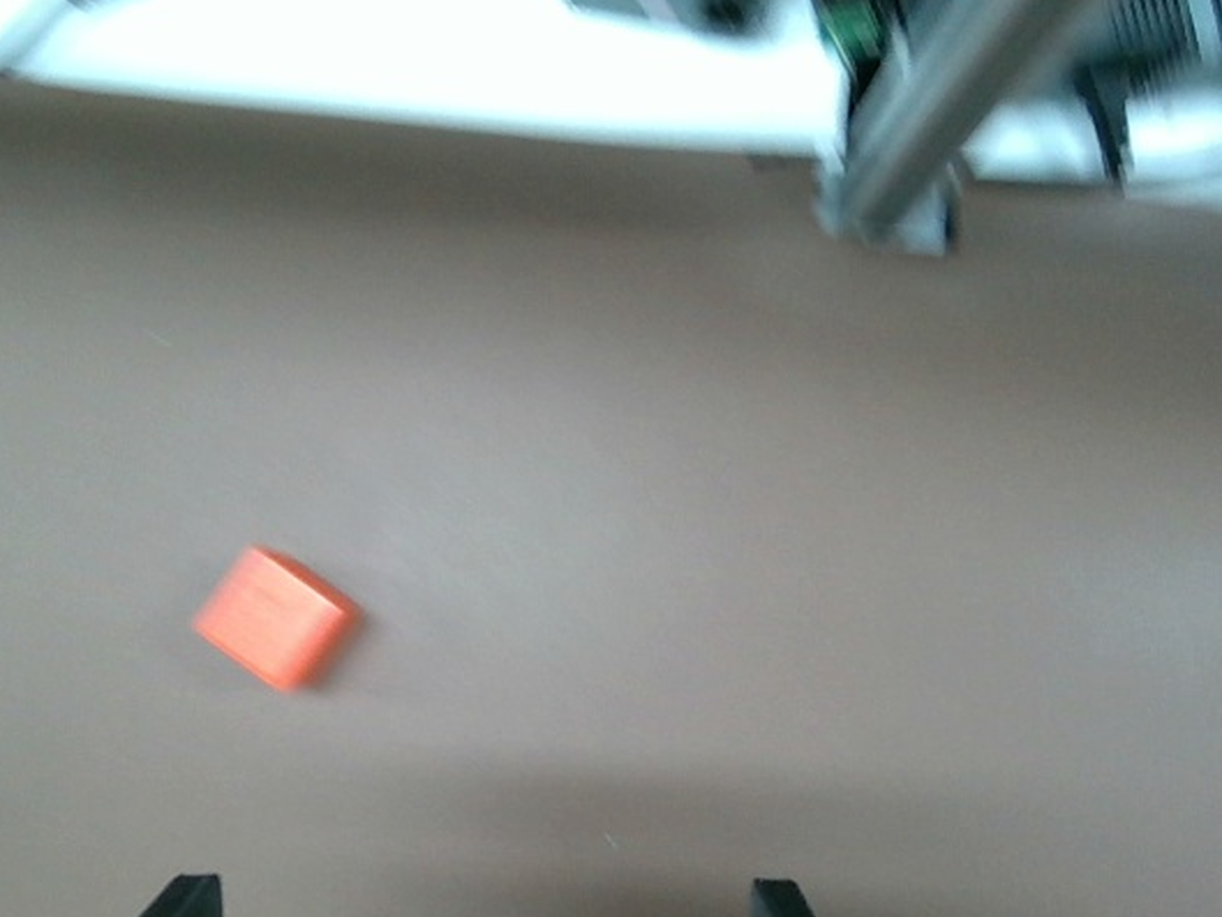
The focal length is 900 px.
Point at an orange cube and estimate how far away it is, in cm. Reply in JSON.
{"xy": [273, 613], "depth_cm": 42.2}
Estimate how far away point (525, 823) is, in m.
0.459
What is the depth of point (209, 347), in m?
0.477
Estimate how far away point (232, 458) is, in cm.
47.2
